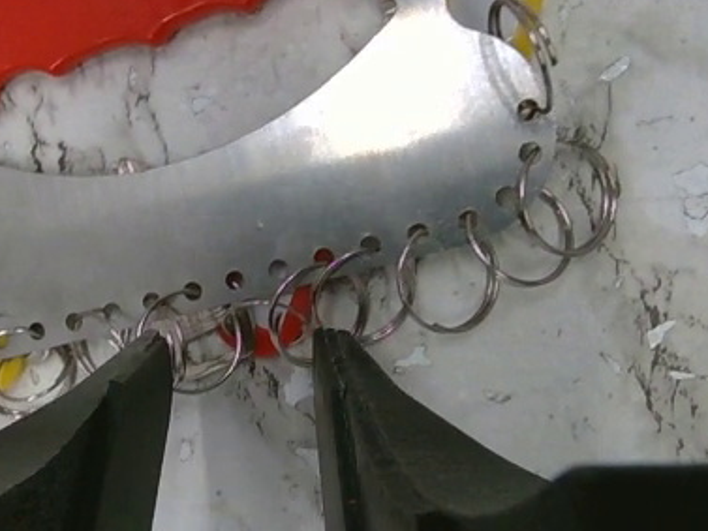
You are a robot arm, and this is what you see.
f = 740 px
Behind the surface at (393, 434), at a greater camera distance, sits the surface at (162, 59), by 0.072 metres.
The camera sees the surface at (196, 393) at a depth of 0.169 metres.
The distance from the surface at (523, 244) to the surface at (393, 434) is 0.079 metres.
